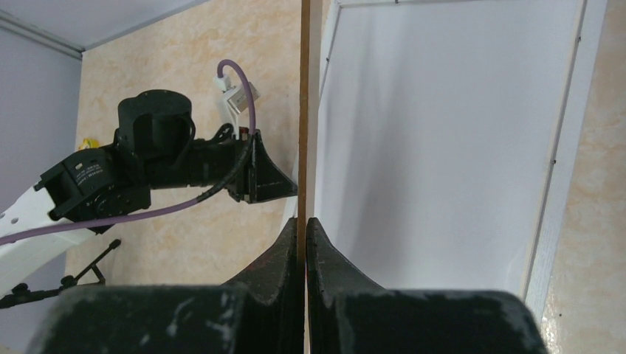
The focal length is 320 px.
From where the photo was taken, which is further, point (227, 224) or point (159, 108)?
point (227, 224)

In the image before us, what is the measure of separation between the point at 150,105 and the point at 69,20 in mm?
671

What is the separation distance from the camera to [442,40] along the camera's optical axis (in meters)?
0.441

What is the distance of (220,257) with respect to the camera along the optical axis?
56.8 cm

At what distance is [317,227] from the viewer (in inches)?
5.02

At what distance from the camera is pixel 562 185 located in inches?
14.35

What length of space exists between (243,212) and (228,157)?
18.3 centimetres

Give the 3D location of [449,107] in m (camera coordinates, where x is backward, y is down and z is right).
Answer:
(-0.429, -0.097, 0.184)

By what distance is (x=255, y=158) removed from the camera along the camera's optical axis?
42.0cm

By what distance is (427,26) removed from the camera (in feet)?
1.481

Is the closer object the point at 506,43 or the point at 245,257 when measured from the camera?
the point at 506,43

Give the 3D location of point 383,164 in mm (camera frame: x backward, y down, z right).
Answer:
(-461, -22, 101)

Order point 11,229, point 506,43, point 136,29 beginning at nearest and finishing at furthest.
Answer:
point 11,229 → point 506,43 → point 136,29

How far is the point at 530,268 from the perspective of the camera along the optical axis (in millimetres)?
367

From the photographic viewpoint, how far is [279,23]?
571 mm

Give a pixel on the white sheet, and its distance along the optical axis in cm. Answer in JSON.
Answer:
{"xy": [444, 147], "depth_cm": 42.7}

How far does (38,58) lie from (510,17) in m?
1.039

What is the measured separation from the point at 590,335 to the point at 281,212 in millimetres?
412
